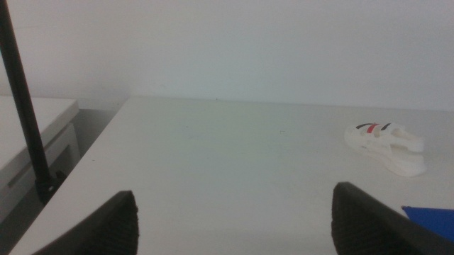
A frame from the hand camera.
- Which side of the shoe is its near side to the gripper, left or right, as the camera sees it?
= left
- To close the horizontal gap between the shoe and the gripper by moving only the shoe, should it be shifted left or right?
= left
